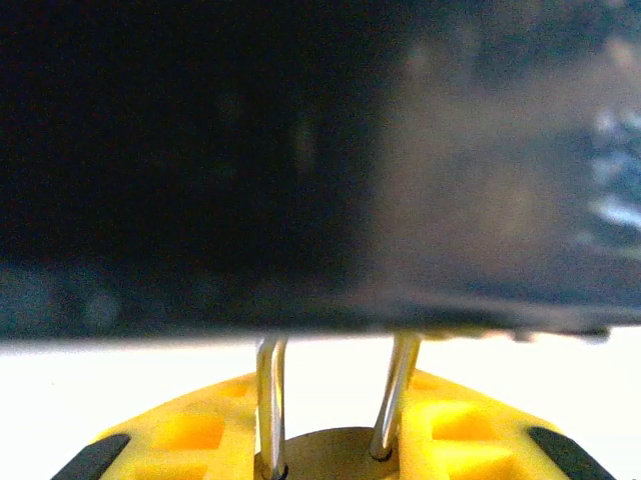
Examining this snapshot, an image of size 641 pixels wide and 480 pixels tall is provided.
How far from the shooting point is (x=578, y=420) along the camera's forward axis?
21.7 centimetres

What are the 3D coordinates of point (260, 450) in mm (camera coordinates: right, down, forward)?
(-11, 37, 69)

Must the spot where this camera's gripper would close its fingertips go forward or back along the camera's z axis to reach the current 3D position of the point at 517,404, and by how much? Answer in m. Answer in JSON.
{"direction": "forward", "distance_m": 0.089}

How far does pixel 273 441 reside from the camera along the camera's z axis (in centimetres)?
7.6

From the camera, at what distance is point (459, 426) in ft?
0.24

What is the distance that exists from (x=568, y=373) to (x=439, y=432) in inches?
6.85

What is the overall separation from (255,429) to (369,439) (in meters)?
0.03

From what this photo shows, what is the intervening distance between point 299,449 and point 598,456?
0.25 metres

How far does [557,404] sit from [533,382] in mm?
30

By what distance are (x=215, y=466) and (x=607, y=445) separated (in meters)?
0.28

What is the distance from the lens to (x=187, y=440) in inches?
2.75

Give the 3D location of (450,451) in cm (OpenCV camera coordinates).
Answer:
(1.9, 3.2, 5.8)

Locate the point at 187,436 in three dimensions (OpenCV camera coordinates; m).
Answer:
(-0.024, 0.036, 0.071)

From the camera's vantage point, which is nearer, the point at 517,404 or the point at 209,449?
the point at 209,449

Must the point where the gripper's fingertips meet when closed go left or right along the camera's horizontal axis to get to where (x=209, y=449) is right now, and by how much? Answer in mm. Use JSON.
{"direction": "left", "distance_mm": 18}

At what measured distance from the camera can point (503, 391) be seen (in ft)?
0.57

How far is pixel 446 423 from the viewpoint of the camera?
7.2cm

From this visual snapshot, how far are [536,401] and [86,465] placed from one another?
200 millimetres

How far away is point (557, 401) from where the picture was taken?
0.20 metres

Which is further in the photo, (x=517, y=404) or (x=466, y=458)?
(x=517, y=404)

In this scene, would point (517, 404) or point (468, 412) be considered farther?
point (517, 404)

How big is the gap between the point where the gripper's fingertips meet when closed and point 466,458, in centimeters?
4.1

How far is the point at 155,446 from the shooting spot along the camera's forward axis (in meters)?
0.06

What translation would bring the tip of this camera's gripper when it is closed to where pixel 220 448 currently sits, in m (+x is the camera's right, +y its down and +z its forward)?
(-0.017, -0.003, -0.034)

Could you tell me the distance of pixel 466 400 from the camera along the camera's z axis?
72 mm
